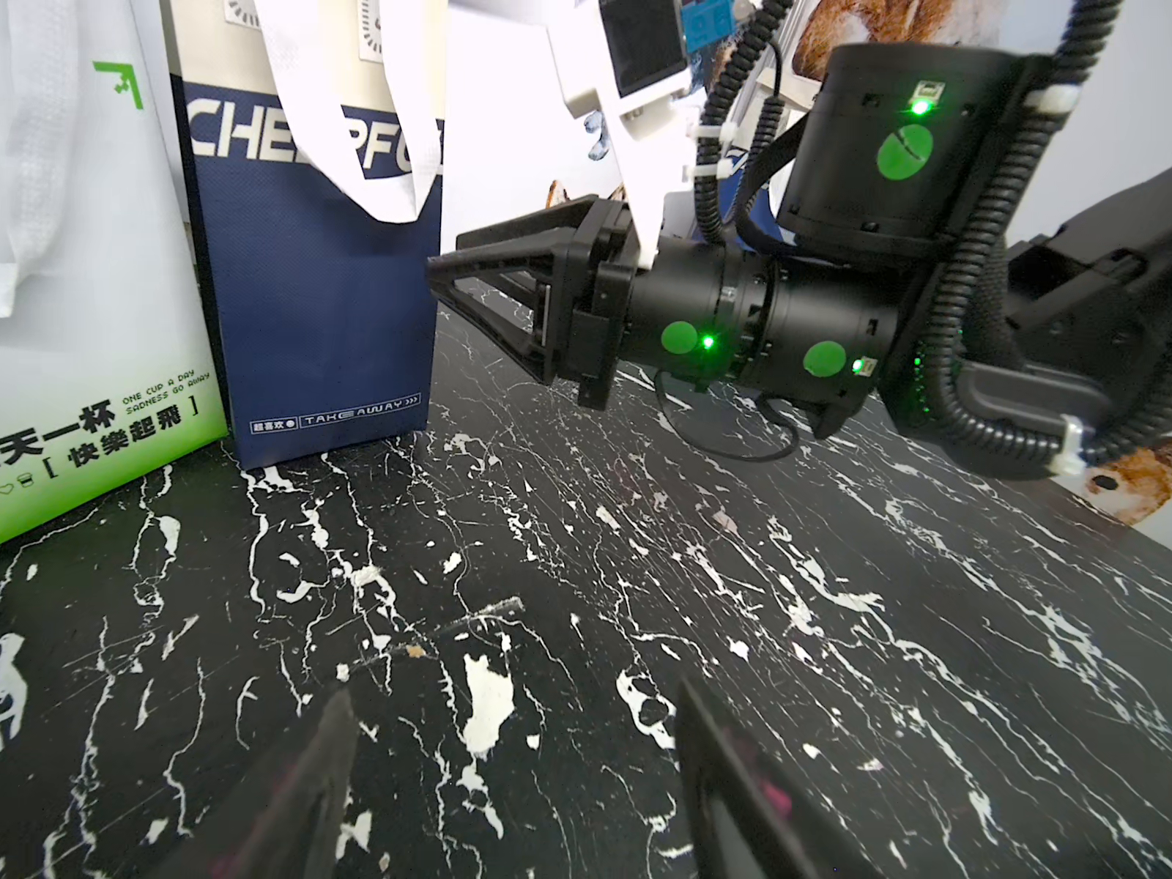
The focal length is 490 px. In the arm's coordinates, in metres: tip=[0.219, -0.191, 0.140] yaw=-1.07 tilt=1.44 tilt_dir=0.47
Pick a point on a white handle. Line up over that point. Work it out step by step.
White handle: at (297, 47)
Where the gripper would land: below the image
Error right in the image ≈ -0.112 m
Error up in the image ≈ 0.198 m
Image right, in the arm's axes = (cos(yaw), sin(yaw)) = (cos(-1.07), sin(-1.07)) = (0.480, -0.877)
Image up, in the arm's axes = (-sin(yaw), cos(yaw)) = (0.877, 0.480)
Move = error right × image right + error up × image up = -0.112 × (0.480, -0.877) + 0.198 × (0.877, 0.480) = (0.120, 0.193) m
Target = tip + move = (0.219, -0.191) + (0.120, 0.193) = (0.339, 0.002) m
Distance to move = √(0.120² + 0.193²) = 0.227 m
Already lined up (within 0.02 m)? 0.227 ≥ 0.02, so no
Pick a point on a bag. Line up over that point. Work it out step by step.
Bag: at (18, 340)
Where the gripper would land: below the image
Error right in the image ≈ -0.202 m
Error up in the image ≈ 0.135 m
Image right, in the arm's axes = (cos(yaw), sin(yaw)) = (cos(-1.07), sin(-1.07)) = (0.480, -0.877)
Image up, in the arm's axes = (-sin(yaw), cos(yaw)) = (0.877, 0.480)
Move = error right × image right + error up × image up = -0.202 × (0.480, -0.877) + 0.135 × (0.877, 0.480) = (0.021, 0.242) m
Target = tip + move = (0.219, -0.191) + (0.021, 0.242) = (0.240, 0.051) m
Distance to move = √(0.021² + 0.242²) = 0.243 m
Already lined up (within 0.02 m)? 0.243 ≥ 0.02, so no
